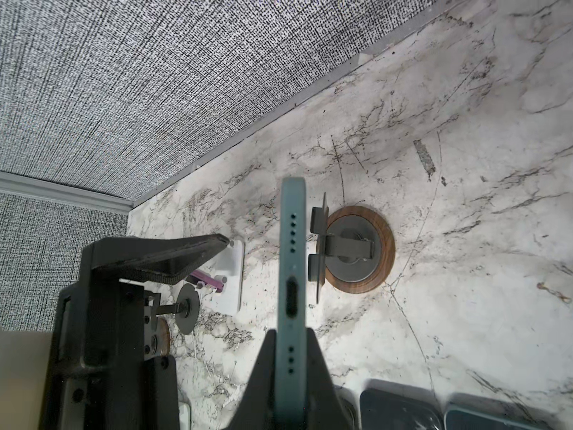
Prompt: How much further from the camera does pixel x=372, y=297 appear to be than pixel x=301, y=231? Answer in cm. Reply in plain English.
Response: Looks like 19.5 centimetres.

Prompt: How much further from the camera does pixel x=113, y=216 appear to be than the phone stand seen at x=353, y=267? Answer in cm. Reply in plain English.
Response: Looks like 52.0 centimetres.

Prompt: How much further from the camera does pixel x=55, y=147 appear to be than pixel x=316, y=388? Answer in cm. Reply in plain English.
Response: Looks like 46.4 centimetres.

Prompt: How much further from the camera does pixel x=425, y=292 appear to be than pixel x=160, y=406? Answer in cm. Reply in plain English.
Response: Looks like 7.3 centimetres.

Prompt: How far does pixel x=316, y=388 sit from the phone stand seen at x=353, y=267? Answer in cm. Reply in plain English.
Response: 21.5 centimetres or so.

